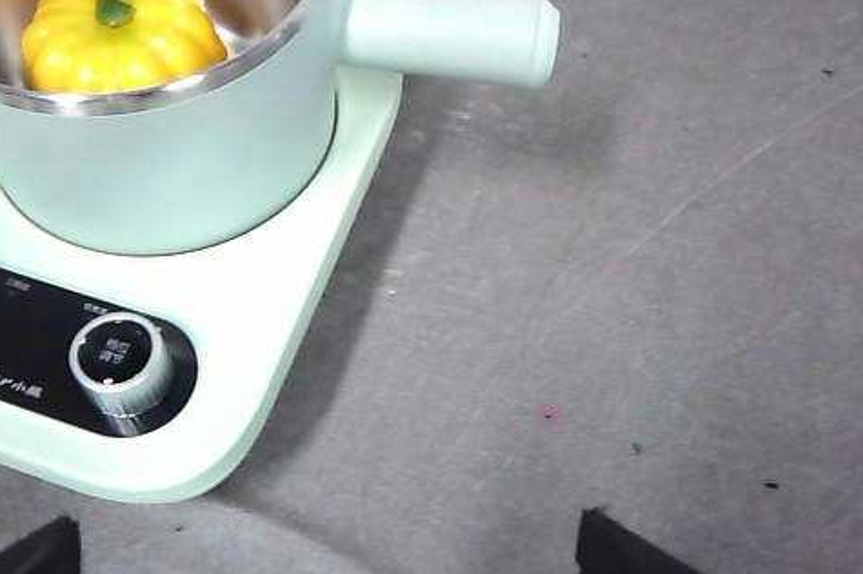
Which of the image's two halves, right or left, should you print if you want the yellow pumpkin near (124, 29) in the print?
left
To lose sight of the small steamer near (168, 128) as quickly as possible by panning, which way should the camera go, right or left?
right
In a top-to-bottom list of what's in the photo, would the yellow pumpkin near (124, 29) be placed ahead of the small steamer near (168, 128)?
yes
